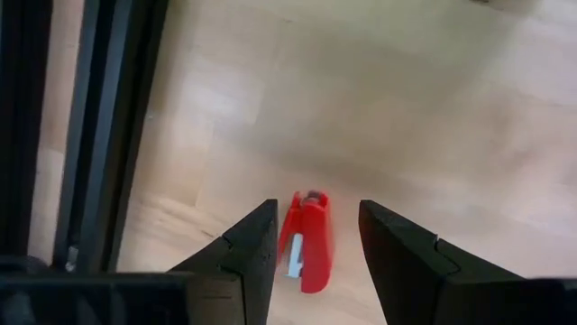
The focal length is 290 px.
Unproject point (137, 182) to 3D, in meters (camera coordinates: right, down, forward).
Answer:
(-0.075, 0.009, 0.142)

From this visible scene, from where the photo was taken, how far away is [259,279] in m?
0.074

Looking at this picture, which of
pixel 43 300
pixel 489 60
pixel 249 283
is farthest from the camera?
pixel 489 60

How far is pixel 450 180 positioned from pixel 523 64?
0.048 m

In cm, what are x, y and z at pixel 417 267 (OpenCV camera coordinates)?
(2.8, 2.2, 6.3)

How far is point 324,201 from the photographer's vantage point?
12.4 cm

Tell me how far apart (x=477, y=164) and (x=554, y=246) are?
0.045m

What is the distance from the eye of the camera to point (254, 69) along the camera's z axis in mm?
121

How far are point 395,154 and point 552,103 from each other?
57 mm

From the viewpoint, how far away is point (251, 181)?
131mm

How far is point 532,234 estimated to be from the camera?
0.375 ft

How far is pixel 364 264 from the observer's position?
0.130 m

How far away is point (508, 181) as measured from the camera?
112mm

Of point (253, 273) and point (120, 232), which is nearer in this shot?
point (253, 273)

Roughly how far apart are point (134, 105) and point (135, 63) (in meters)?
0.017

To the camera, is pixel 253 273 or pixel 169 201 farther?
pixel 169 201

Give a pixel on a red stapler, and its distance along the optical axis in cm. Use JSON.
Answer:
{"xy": [306, 239], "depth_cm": 12.0}

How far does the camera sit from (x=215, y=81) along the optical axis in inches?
4.91
